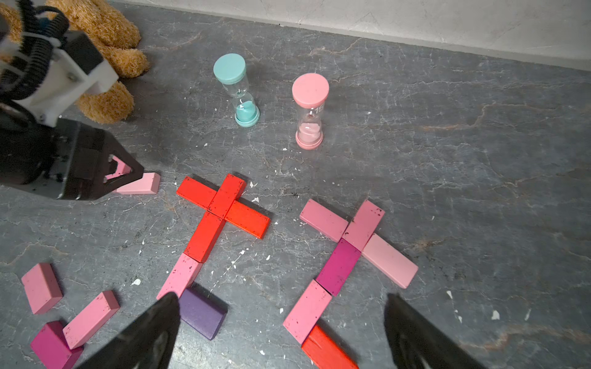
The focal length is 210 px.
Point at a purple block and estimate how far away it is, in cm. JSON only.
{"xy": [339, 265], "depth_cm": 25.5}
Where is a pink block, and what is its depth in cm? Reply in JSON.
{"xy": [312, 303], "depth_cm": 24.5}
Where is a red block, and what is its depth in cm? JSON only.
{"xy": [323, 351], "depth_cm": 22.9}
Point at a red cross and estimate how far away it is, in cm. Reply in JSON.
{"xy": [220, 203], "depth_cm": 29.8}
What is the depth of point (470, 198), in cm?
27.8
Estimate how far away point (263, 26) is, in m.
0.443
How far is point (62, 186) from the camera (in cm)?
17.8
